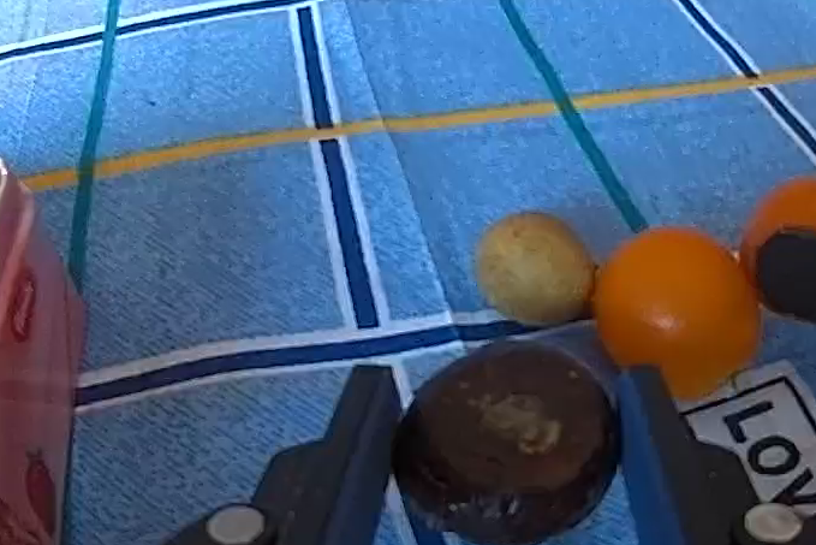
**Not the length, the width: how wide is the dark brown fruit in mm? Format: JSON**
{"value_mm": 35}

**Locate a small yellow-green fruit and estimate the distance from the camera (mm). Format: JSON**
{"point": [534, 268], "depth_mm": 165}

